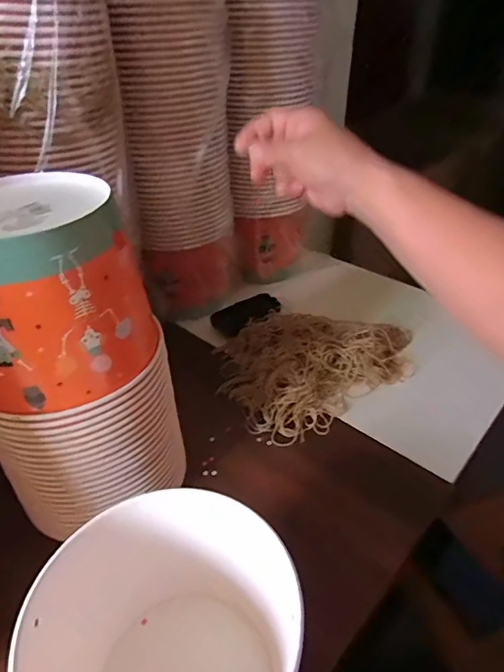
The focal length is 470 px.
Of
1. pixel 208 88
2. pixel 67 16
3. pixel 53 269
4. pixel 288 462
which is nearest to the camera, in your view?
pixel 53 269

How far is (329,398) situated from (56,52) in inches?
18.31

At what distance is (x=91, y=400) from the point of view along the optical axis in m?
0.351

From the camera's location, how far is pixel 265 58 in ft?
2.052

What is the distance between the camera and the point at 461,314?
0.352 m

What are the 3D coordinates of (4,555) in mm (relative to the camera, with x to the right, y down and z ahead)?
(-292, 259, 550)

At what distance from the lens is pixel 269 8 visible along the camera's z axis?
584mm

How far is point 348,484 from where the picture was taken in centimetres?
50.7

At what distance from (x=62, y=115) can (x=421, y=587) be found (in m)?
0.754

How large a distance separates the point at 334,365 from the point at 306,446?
13.2cm

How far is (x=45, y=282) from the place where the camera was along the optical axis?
0.981 feet

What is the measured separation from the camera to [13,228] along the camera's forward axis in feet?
1.045

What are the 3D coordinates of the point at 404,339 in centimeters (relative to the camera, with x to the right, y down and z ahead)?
(22.3, 0.5, 68.1)

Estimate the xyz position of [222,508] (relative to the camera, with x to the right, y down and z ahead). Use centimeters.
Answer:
(-2.1, 12.2, 33.0)

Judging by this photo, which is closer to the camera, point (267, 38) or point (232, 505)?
point (232, 505)

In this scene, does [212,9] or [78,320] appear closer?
[78,320]

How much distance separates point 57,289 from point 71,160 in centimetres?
22.3

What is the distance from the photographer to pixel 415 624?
0.640m

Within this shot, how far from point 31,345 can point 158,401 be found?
137 mm

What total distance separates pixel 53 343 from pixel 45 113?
0.244 m

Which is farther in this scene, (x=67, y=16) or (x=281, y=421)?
(x=281, y=421)

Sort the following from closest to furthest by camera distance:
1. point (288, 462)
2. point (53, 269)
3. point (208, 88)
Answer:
point (53, 269) < point (288, 462) < point (208, 88)

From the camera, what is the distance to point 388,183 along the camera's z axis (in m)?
0.342
